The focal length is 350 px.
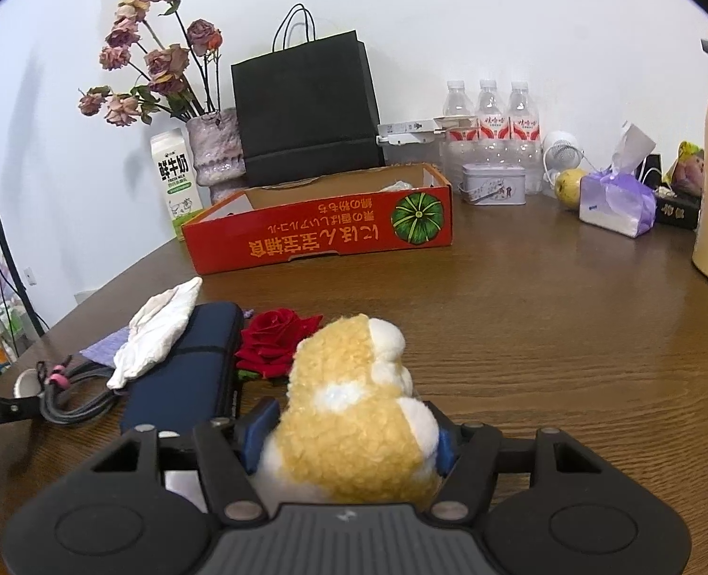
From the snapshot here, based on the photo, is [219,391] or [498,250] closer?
[219,391]

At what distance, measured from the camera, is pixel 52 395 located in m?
0.202

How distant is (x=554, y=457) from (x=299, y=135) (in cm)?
62.1

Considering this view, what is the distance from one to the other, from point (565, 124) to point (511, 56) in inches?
6.76

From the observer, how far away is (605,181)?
38.0 cm

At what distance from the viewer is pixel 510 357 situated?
208 millimetres

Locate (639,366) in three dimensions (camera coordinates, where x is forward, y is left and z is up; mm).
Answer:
(173, -191, -46)

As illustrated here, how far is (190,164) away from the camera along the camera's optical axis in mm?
620

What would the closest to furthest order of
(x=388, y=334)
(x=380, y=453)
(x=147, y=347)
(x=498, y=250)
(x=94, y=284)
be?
(x=380, y=453) < (x=388, y=334) < (x=147, y=347) < (x=498, y=250) < (x=94, y=284)

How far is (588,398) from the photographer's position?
163 millimetres

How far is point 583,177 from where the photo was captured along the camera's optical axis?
40.6 cm

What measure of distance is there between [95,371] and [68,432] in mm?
71

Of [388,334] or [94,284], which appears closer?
[388,334]

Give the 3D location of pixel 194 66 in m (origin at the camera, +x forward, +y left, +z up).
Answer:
(0.579, 0.327, 0.476)

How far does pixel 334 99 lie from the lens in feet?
1.770

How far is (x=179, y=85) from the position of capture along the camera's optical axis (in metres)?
0.508

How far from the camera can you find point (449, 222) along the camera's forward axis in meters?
0.377

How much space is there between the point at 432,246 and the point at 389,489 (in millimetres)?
334

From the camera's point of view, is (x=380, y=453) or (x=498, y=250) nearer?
(x=380, y=453)

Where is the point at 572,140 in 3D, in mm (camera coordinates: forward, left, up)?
(518, -399, 283)

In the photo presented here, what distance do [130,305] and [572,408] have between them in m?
0.478

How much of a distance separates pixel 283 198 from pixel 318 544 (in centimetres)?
60.5

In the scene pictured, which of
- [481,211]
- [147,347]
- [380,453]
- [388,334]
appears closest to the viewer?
[380,453]
